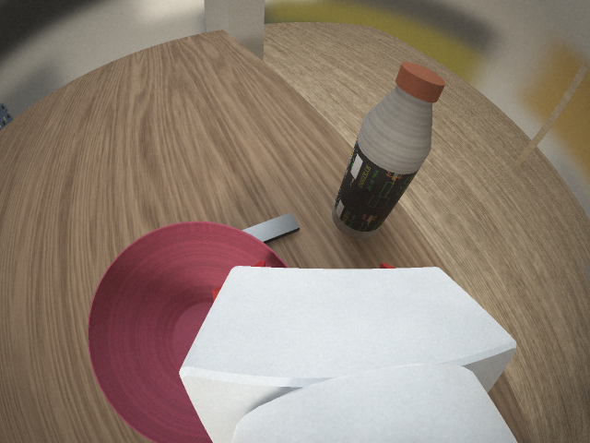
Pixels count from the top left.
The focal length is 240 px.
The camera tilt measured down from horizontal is 58 deg.
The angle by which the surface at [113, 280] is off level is 71 deg.
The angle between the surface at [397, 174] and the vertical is 0 deg.
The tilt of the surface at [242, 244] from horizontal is 69 deg.
